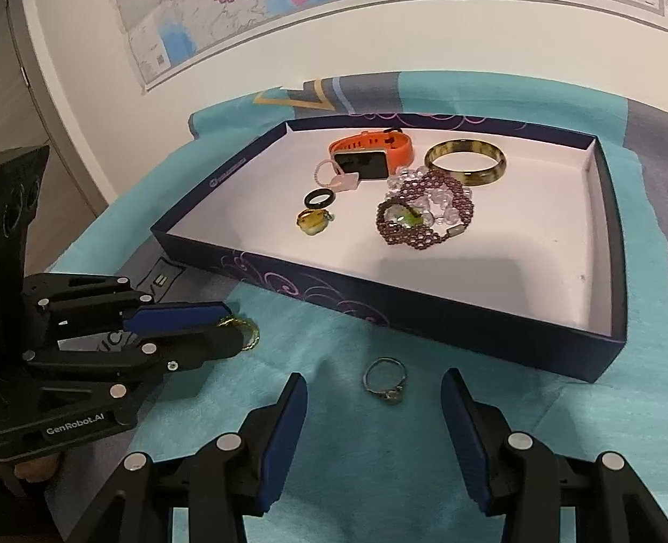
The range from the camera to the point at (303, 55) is 38.1 cm.
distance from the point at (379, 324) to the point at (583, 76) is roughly 32.6 cm
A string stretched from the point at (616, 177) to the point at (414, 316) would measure 20.5 cm.
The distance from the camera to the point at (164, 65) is 51.6 cm.
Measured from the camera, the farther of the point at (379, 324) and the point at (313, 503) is the point at (379, 324).
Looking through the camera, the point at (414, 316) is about 12.7 cm away.
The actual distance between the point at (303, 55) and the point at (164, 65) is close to 36.5 cm.
